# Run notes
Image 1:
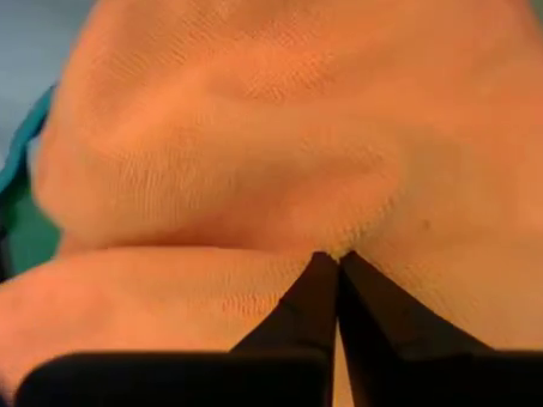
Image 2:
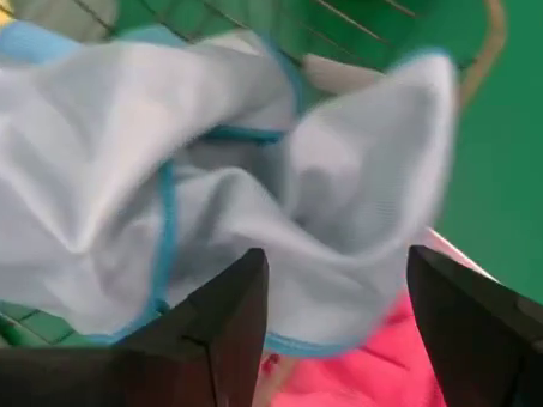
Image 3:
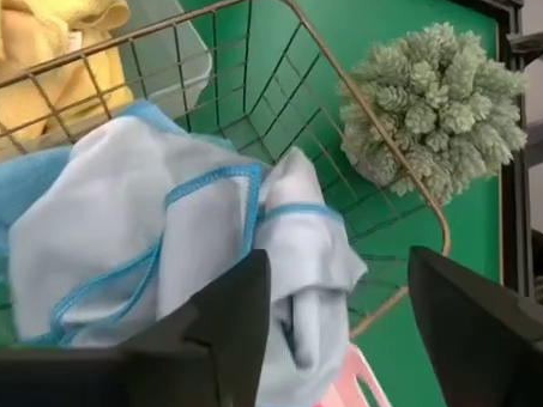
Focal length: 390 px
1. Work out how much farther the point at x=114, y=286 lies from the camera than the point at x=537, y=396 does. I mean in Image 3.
164 millimeters
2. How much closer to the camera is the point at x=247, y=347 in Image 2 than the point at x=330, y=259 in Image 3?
110 millimeters
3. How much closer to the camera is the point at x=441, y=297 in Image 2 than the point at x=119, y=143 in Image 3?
134 millimeters
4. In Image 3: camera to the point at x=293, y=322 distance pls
193 millimeters
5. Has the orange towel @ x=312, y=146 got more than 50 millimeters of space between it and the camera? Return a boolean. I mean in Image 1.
True
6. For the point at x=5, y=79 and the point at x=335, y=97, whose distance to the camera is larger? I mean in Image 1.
The point at x=5, y=79
